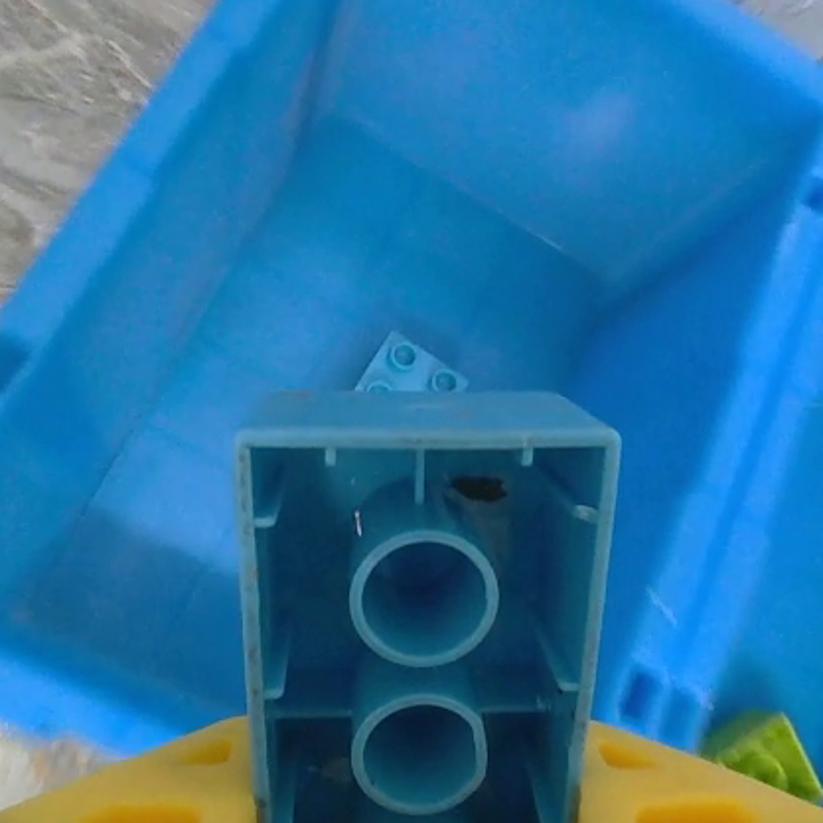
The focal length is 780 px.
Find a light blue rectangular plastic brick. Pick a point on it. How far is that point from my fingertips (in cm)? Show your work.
Where the fingertips would meet: pixel (413, 766), depth ≈ 9.3 cm
Light blue rectangular plastic brick: pixel (425, 531), depth ≈ 7.0 cm
Forward = object depth − fingertip depth = 7.0 − 9.3 = -2.3 cm
Right of the fingertips ≈ 0.1 cm
Down from the fingertips ≈ -3.0 cm
Total distance = √(forward² + right² + down²) = √((-2.3)² + 0.1² + (-3.0)²) = 3.8 cm
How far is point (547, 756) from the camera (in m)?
0.077
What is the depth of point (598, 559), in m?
0.066
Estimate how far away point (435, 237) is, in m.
0.286
